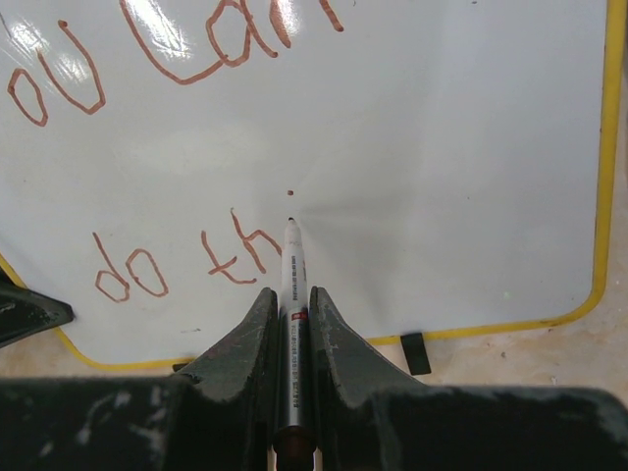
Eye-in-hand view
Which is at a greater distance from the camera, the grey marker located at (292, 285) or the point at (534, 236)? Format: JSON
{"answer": "point at (534, 236)"}
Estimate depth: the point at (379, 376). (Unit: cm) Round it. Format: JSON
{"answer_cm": 8}
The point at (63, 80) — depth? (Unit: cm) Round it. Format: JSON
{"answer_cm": 20}
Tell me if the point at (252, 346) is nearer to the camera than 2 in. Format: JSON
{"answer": false}
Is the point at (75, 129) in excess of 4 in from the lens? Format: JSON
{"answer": true}
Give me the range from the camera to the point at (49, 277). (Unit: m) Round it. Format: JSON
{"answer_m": 0.27}
